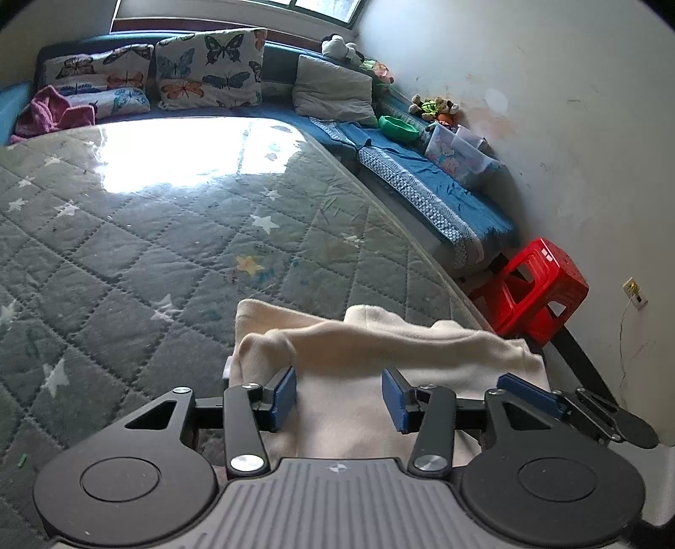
Is the table seen at (x=126, y=236) out past 0.5 meters from the camera?
A: Yes
B: No
B
Depth of the cream garment seen at (x=371, y=351) from the viewer?
A: 0.13 meters
B: 0.20 meters
B
Say the depth of the spot at pixel (x=371, y=213).
A: 0.18 meters
B: 0.09 meters
C: 0.37 meters
C
